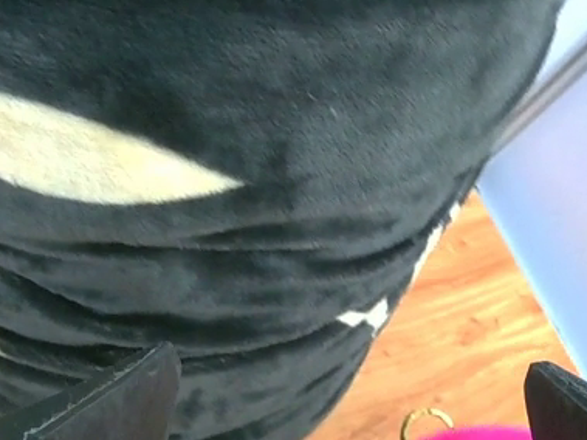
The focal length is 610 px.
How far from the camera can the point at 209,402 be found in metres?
0.321

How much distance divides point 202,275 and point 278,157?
0.222 ft

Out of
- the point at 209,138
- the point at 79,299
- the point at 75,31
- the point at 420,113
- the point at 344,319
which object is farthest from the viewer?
the point at 344,319

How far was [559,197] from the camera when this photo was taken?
0.880 meters

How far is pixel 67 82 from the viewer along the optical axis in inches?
6.65

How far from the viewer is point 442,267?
81.7 centimetres

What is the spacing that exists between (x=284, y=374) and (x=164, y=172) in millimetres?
162

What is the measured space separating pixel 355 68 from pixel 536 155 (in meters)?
0.800

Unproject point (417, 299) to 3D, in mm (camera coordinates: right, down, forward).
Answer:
(160, 103, 766)

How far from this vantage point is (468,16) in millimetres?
196

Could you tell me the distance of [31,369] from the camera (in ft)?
0.999

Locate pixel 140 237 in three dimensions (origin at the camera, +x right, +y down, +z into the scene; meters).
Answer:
(-0.052, 0.007, 0.213)

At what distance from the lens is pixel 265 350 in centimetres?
29.8

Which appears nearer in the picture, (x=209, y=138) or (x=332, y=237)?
(x=209, y=138)

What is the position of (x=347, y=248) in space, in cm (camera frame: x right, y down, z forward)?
(2.3, 1.2, 25.6)

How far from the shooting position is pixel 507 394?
74.3 cm

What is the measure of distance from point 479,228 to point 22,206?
77.7 centimetres

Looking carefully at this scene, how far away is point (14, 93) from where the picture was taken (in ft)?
0.564

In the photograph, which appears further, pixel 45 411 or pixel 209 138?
pixel 209 138

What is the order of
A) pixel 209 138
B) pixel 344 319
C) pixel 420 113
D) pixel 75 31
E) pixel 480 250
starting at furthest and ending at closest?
1. pixel 480 250
2. pixel 344 319
3. pixel 420 113
4. pixel 209 138
5. pixel 75 31

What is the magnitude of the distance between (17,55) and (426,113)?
0.125m

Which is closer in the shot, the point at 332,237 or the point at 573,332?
the point at 332,237

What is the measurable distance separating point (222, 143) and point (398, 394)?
0.557 metres
